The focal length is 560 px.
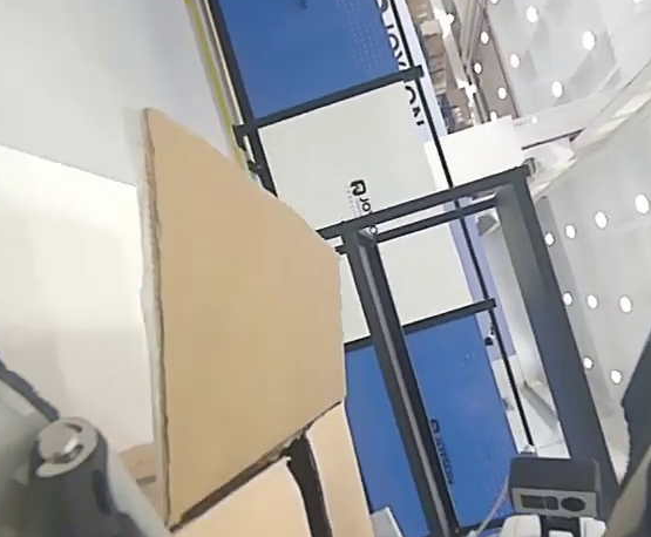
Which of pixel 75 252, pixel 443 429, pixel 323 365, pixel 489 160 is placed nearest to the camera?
pixel 323 365

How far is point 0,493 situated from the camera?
0.08 meters

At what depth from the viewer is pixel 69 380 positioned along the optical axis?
1.262ft

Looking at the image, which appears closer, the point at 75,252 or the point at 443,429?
the point at 75,252

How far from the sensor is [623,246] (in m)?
5.68

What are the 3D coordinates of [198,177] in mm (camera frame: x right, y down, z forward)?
(-42, -30, 193)

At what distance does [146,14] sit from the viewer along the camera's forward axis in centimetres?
260.0

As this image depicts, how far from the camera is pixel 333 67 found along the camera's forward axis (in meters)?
3.26

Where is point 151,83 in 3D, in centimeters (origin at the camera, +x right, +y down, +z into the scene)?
(-72.2, -77.1, 243.9)

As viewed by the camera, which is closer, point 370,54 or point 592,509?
point 592,509

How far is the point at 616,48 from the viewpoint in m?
4.84

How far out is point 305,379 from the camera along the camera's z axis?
0.29 meters

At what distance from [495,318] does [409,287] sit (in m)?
0.51

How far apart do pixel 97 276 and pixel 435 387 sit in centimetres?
280.0

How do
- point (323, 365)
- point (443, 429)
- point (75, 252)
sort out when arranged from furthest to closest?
point (443, 429), point (75, 252), point (323, 365)

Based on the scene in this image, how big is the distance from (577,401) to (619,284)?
551.6 cm

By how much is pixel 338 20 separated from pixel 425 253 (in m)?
1.43

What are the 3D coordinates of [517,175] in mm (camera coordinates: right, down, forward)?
(355, -173, 1014)

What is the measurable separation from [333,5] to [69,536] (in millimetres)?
3561

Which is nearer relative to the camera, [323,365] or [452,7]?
[323,365]

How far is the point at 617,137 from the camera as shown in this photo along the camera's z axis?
546.1 centimetres

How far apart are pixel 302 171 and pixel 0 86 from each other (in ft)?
6.39

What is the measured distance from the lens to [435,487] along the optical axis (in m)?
1.19
